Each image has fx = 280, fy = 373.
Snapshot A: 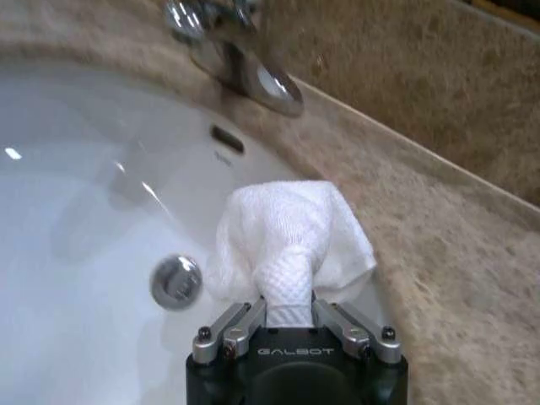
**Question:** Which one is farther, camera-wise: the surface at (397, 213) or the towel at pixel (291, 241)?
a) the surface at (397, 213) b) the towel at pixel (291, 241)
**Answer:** a

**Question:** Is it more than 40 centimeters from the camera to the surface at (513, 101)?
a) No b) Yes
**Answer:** a

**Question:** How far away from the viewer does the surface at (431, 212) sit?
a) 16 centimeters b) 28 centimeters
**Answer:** b

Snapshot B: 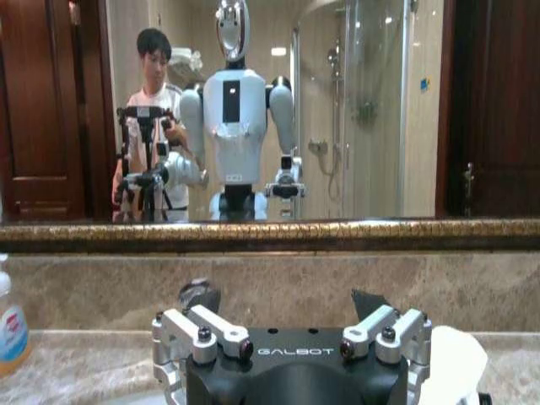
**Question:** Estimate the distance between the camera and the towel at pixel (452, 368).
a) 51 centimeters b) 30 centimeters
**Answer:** b

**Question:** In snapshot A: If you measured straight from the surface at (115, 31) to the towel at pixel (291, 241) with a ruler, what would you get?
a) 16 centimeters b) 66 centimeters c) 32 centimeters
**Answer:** c

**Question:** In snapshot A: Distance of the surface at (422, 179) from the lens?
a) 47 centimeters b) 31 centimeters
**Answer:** b

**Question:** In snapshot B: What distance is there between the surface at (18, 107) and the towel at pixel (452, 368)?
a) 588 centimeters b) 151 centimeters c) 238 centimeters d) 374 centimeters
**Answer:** c

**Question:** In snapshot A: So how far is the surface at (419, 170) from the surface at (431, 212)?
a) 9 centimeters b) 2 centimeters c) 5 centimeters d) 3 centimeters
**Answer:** c

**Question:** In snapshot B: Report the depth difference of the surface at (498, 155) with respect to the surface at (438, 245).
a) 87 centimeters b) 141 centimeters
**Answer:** a

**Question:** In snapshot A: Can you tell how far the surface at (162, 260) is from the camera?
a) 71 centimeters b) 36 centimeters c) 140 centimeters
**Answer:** b

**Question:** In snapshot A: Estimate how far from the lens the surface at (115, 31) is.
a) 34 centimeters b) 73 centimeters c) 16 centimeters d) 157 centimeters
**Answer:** a

